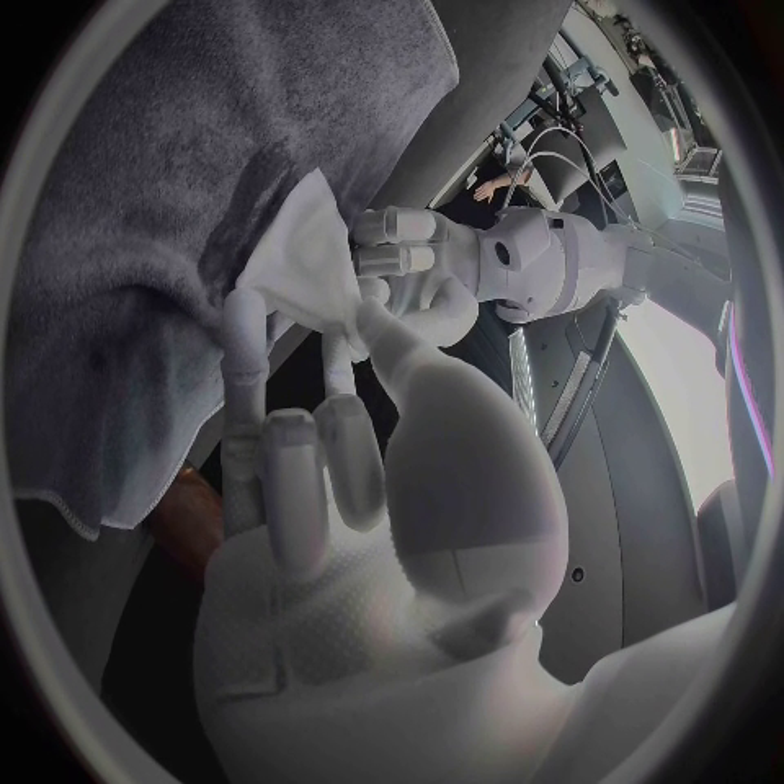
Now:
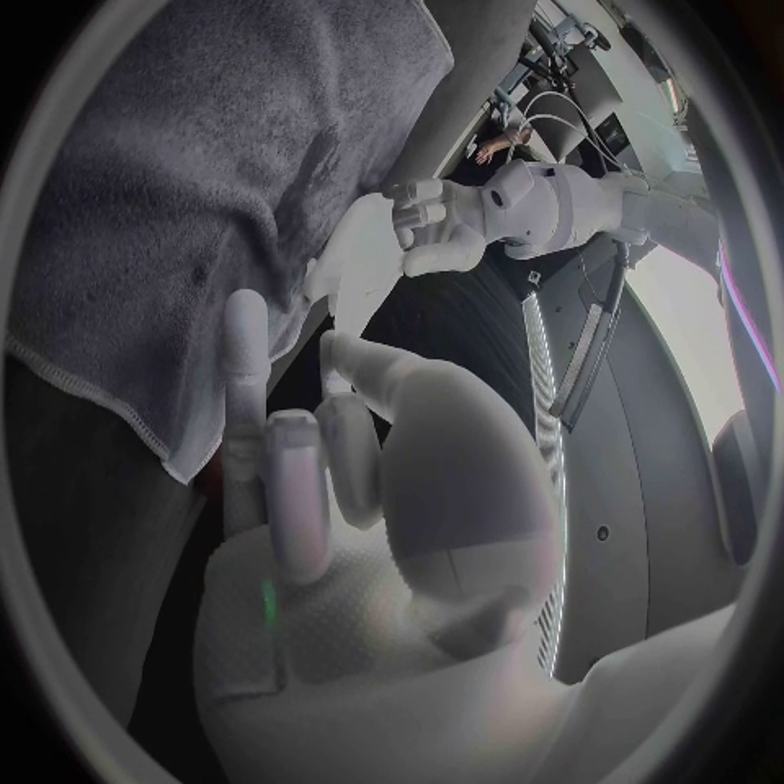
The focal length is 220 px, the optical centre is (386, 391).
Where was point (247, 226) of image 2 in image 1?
[151, 292]
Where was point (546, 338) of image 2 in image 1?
[530, 375]
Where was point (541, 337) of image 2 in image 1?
[525, 373]
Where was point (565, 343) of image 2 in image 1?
[549, 382]
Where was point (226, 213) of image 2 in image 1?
[113, 287]
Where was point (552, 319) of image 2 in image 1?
[538, 357]
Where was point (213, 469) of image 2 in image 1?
[161, 515]
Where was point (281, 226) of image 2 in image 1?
[214, 272]
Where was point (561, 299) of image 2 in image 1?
[547, 337]
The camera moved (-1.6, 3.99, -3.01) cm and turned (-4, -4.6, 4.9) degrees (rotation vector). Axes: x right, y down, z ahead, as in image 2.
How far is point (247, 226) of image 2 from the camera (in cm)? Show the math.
Match in image 1: (151, 292)
Lens distortion: too large to triangulate
Depth ≈ 8.5 cm
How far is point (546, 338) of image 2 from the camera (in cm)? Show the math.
Match in image 1: (530, 375)
Lens distortion: too large to triangulate
Depth ≈ 191.8 cm
